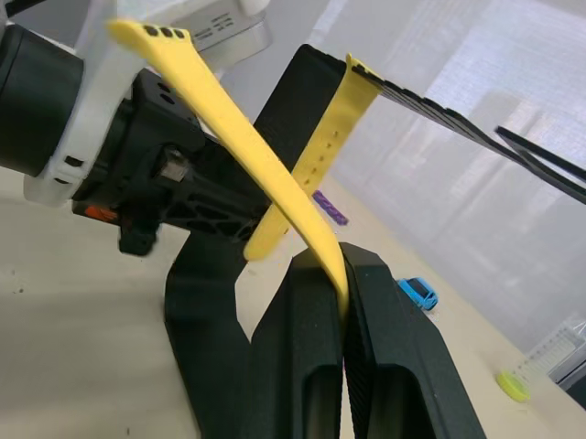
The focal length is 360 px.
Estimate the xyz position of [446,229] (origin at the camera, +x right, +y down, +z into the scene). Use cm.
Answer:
(36.4, 2.2, 86.8)

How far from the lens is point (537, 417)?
40.7 cm

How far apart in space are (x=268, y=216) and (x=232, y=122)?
0.327 feet

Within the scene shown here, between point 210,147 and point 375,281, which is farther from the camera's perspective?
point 210,147

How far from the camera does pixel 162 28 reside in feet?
0.199

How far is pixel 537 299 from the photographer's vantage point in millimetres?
747

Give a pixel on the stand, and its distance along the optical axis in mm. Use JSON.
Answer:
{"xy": [333, 130], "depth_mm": 161}

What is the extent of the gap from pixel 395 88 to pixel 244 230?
0.291 ft

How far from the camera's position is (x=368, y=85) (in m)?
0.149

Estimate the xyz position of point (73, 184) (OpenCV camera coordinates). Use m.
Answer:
(-0.076, -0.012, 0.121)

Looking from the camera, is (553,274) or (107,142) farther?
(553,274)

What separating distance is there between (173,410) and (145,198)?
0.351 ft

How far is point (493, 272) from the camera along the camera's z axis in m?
0.800

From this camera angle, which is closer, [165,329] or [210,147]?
[210,147]

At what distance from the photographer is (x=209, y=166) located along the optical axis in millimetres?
143

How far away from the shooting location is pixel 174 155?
0.427 ft

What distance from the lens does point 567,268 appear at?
72.3 cm

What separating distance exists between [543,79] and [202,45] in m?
0.768
